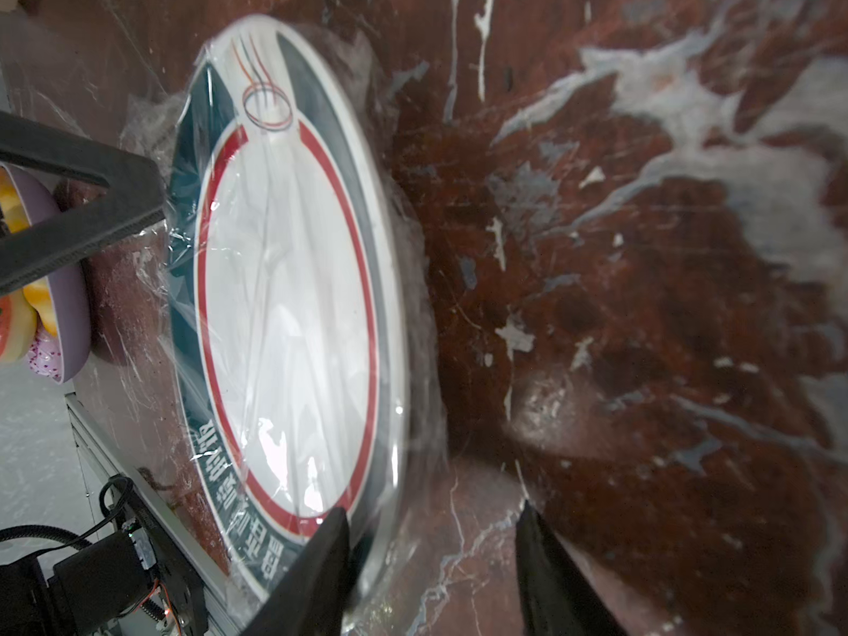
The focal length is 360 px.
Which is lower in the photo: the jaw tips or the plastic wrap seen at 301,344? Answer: In the photo, the jaw tips appear lower than the plastic wrap seen at 301,344.
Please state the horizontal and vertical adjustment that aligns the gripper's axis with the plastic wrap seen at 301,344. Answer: Shift 4.9 cm to the left and 1.9 cm up.
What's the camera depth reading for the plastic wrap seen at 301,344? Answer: 13.4 cm from the camera.
